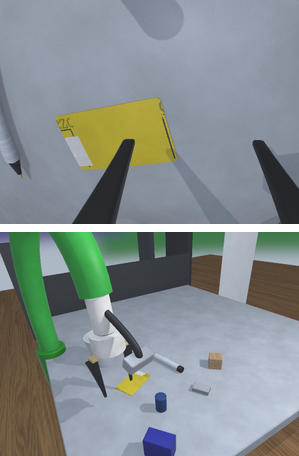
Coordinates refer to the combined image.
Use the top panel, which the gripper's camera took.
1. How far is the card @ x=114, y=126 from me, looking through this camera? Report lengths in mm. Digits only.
156
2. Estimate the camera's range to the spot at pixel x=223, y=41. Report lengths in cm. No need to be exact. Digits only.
12
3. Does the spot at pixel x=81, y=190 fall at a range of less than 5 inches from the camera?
No
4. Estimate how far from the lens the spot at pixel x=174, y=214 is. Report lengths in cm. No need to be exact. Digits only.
20
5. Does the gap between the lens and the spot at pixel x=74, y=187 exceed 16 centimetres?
Yes
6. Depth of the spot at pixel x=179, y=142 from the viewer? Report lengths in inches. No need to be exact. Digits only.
6
